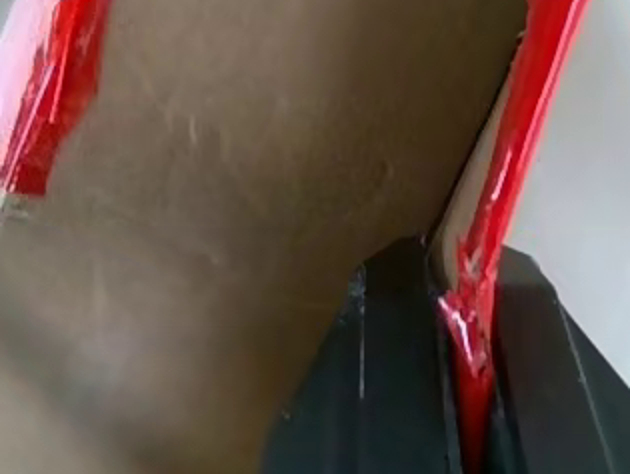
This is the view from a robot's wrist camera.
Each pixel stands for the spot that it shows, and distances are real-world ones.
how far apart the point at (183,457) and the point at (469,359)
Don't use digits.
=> Five centimetres.
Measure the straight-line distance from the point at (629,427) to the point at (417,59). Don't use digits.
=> Five centimetres.
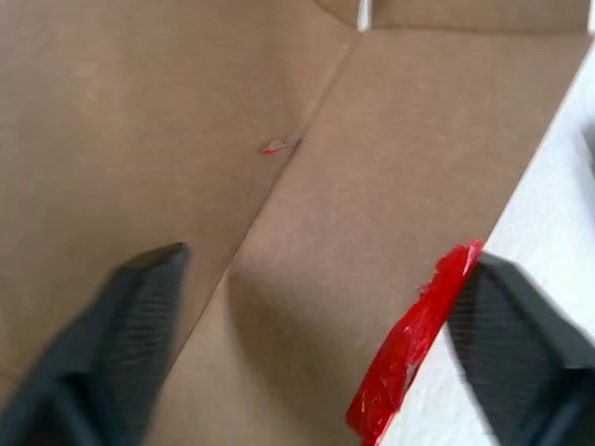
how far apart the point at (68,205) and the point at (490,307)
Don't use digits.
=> Eleven centimetres.
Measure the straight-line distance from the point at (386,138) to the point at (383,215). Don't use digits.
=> Three centimetres.
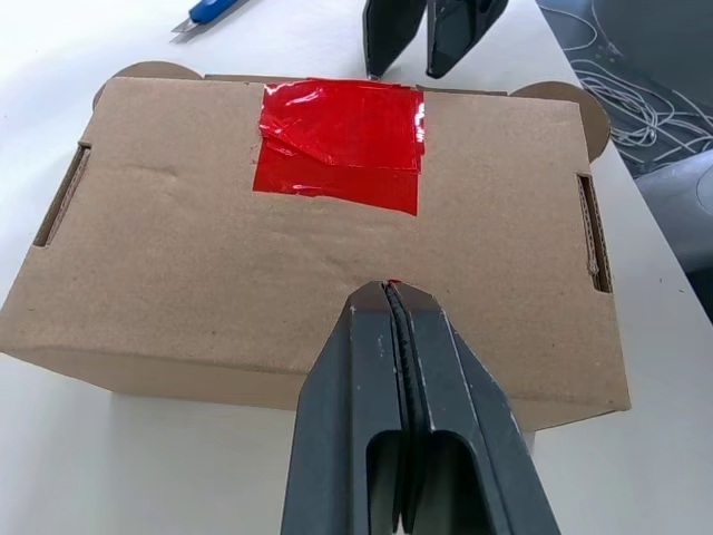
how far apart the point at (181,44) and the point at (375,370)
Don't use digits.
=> Twenty-nine centimetres.
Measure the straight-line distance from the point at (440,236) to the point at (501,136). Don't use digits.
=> Four centimetres.
